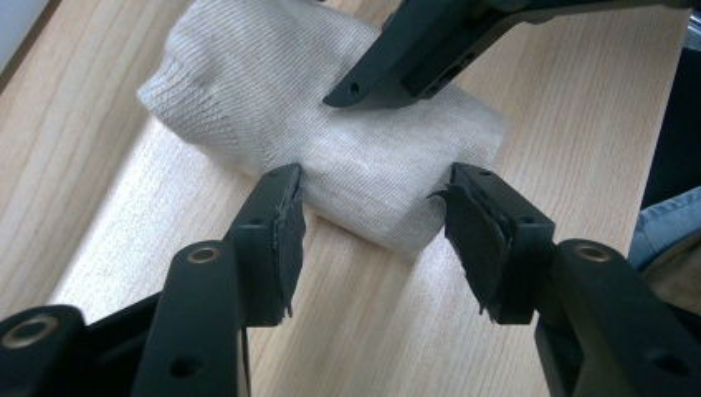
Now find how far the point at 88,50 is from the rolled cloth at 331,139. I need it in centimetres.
9 centimetres
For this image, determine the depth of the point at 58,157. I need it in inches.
4 inches
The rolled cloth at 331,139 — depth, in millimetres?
97 millimetres
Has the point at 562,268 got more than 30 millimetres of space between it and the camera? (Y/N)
Y
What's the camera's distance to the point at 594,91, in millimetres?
140 millimetres
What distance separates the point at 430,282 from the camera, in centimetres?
12 centimetres
